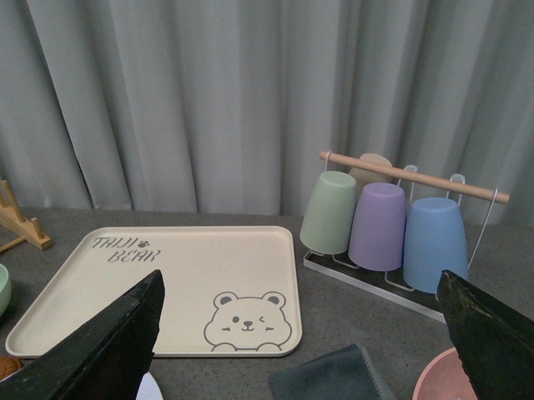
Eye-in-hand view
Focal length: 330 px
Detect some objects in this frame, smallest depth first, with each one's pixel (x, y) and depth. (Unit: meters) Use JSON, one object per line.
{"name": "dark gray cloth", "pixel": [348, 372], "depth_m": 0.368}
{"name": "blue cup", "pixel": [435, 239], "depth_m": 0.395}
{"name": "purple cup", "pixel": [376, 240], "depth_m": 0.433}
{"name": "green bowl", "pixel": [5, 281], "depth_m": 0.454}
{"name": "green cup", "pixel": [328, 217], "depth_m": 0.461}
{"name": "beige cup", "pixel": [363, 177], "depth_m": 0.487}
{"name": "cup drying rack", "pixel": [390, 285], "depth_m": 0.490}
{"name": "cream bear tray", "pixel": [230, 291], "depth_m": 0.497}
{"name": "wooden rack", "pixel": [12, 217], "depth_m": 0.609}

